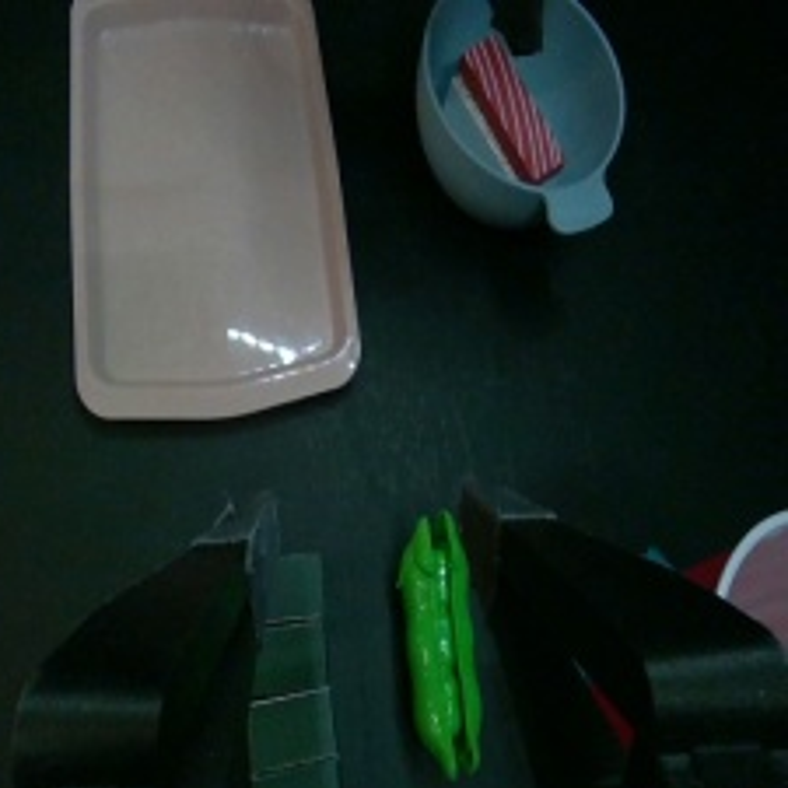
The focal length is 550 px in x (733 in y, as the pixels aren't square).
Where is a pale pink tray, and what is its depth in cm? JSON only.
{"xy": [215, 278], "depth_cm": 27.8}
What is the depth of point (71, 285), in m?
0.268
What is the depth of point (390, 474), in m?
0.268
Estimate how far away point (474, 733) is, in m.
0.229
